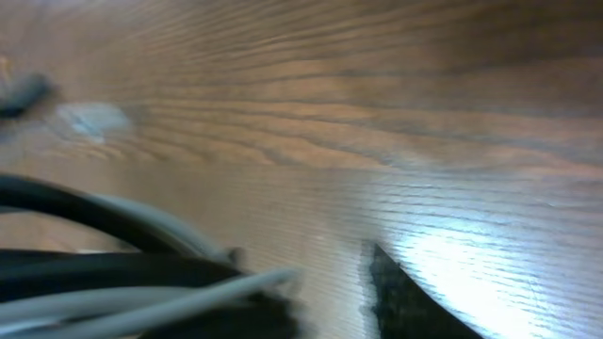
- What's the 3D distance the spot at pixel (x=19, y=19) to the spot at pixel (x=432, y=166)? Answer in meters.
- ~0.752 m
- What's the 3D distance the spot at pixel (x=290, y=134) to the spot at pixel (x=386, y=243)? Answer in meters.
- ~0.101 m
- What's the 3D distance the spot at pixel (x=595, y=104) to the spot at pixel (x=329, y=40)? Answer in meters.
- ~0.136 m
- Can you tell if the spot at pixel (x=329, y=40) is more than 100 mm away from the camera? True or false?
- True
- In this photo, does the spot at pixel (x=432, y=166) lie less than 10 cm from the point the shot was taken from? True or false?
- False
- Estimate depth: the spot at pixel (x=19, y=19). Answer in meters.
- ~0.556 m
